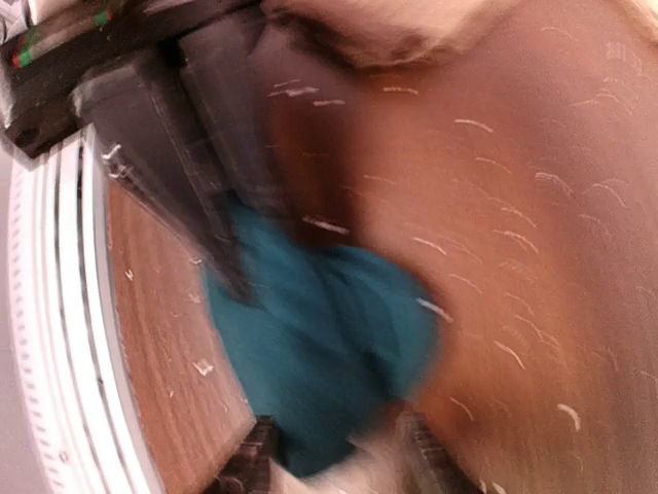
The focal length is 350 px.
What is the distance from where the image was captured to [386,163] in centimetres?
13.8

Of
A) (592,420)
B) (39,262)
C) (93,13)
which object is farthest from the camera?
(39,262)

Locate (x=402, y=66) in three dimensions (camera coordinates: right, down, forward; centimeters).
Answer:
(3.1, -8.0, 14.2)

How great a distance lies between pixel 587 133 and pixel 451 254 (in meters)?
0.083

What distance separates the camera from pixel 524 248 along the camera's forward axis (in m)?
0.120

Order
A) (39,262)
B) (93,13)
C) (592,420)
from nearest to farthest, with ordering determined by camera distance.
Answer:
1. (93,13)
2. (592,420)
3. (39,262)

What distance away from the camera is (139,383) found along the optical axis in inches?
6.03

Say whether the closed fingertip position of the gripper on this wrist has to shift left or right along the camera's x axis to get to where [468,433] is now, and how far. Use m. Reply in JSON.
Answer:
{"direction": "right", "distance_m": 0.050}

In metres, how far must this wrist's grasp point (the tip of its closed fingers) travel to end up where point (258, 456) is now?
0.030

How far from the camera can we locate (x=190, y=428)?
143 millimetres

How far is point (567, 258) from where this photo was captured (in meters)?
0.115

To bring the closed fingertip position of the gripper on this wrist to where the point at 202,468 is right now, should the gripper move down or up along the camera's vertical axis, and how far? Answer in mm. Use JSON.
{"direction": "down", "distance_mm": 55}

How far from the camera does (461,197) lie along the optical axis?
0.423 ft

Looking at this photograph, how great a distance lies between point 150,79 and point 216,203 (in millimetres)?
38

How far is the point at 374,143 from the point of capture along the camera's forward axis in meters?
0.140

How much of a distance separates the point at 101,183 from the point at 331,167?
146 mm

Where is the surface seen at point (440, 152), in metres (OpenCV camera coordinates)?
(0.043, -0.037, 0.133)

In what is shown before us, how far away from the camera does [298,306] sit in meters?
0.097

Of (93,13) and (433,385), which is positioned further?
(433,385)

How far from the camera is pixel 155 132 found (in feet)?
0.257

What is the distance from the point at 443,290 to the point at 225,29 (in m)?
0.114

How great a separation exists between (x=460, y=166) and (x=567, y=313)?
7.2 centimetres

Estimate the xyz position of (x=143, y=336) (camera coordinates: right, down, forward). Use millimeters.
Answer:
(-97, 46, 156)

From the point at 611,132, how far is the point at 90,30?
0.193 metres

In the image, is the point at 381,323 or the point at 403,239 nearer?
the point at 381,323

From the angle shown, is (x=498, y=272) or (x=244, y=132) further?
(x=498, y=272)

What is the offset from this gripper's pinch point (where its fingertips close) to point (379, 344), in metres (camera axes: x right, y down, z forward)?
(0.013, -0.022, 0.019)
